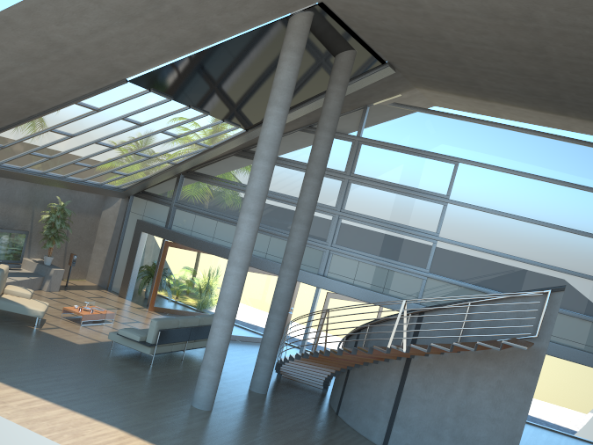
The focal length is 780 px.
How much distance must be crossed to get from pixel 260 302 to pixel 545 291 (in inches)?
369

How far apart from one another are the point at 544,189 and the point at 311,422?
7717 millimetres

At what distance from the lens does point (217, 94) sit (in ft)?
52.4

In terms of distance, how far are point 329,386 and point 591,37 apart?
374 inches

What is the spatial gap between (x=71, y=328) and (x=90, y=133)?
423cm

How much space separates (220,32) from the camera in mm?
13228

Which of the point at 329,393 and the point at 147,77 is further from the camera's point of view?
the point at 329,393

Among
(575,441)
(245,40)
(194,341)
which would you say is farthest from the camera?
(575,441)

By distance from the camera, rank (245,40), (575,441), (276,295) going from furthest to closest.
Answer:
(575,441)
(276,295)
(245,40)

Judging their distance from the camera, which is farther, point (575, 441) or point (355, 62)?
point (575, 441)

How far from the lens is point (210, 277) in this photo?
22.0m

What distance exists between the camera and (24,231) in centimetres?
1969

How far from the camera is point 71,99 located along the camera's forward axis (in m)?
14.6

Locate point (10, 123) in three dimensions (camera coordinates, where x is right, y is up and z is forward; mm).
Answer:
(-5630, 1947, 15119)

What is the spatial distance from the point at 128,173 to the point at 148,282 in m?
3.95

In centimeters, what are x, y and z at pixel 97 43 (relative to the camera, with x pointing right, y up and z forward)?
(-322, 288, 1255)

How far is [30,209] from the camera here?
20307 mm

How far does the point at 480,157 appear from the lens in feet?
59.8

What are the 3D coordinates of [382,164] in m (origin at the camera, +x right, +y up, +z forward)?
(2.05, 1.37, 18.92)

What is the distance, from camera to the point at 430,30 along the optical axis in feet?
43.1

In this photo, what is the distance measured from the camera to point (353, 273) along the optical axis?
18987mm

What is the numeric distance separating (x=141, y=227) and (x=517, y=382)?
1235cm

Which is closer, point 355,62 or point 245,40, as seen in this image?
point 245,40
